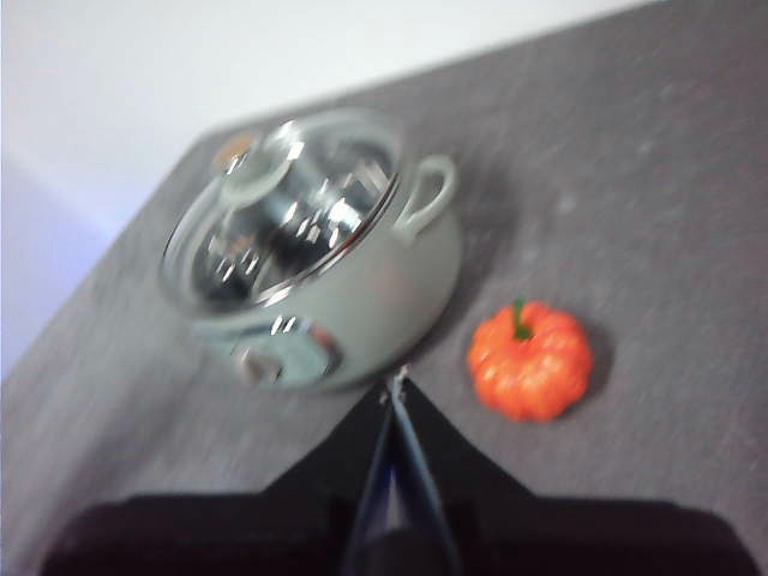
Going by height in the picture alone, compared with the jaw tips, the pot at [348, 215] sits higher.
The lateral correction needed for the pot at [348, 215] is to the left.
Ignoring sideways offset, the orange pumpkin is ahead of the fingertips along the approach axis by 19.4 cm.
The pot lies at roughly 55.6 cm from the camera.
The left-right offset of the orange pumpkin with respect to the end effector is 8.9 cm to the right.
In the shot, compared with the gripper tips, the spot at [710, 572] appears lower.
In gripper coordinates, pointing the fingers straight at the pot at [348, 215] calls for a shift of 4.5 cm to the left and 6.1 cm down.
